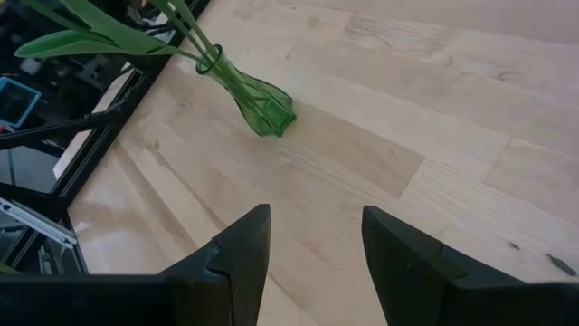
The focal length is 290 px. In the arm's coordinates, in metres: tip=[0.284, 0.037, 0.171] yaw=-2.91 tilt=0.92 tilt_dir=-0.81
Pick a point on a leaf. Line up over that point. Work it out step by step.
Leaf: at (133, 41)
Where the gripper would land: (418, 255)
Offset right in the image ≈ -0.140 m
Offset up in the image ≈ 0.145 m
Image right, in the arm's axes = (cos(yaw), sin(yaw)) = (cos(-2.91), sin(-2.91)) = (-0.973, -0.230)
Image up, in the arm's axes = (-sin(yaw), cos(yaw)) = (0.230, -0.973)
Move = offset right × image right + offset up × image up = -0.140 × (-0.973, -0.230) + 0.145 × (0.230, -0.973) = (0.170, -0.109) m
Target = tip + move = (0.284, 0.037) + (0.170, -0.109) = (0.454, -0.072) m
Length of the move = √(0.170² + (-0.109)²) = 0.202 m
Lined up before moving (within 0.02 m)? 0.202 ≥ 0.02, so no
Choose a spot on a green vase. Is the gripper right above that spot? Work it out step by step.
Green vase: at (264, 102)
Where the gripper would land: (418, 255)
Offset right in the image ≈ -0.134 m
Offset up in the image ≈ 0.174 m
Image right, in the arm's axes = (cos(yaw), sin(yaw)) = (cos(-2.91), sin(-2.91)) = (-0.973, -0.230)
Image up, in the arm's axes = (-sin(yaw), cos(yaw)) = (0.230, -0.973)
Move = offset right × image right + offset up × image up = -0.134 × (-0.973, -0.230) + 0.174 × (0.230, -0.973) = (0.170, -0.138) m
Target = tip + move = (0.284, 0.037) + (0.170, -0.138) = (0.454, -0.101) m
Length of the move = √(0.170² + (-0.138)²) = 0.219 m
Lined up (within 0.02 m)? 0.219 ≥ 0.02, so no
